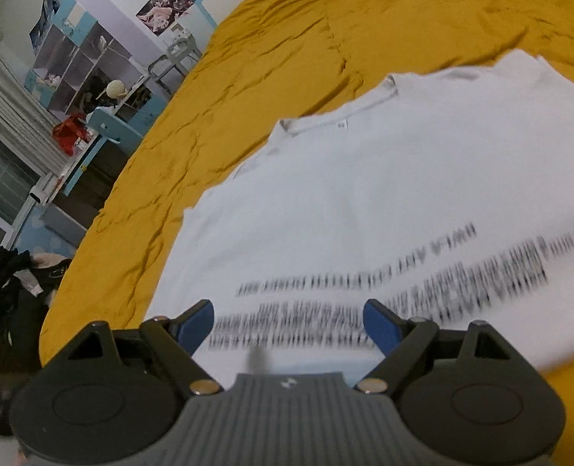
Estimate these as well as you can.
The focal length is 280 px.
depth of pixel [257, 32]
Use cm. ~115.2 centimetres
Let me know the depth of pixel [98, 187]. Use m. ~2.429 metres
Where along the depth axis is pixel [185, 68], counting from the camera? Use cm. ~170.4 centimetres
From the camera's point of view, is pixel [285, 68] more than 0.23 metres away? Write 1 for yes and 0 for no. 1
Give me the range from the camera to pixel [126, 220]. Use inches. ~21.8 inches
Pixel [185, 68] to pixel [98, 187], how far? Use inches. ~61.6 inches
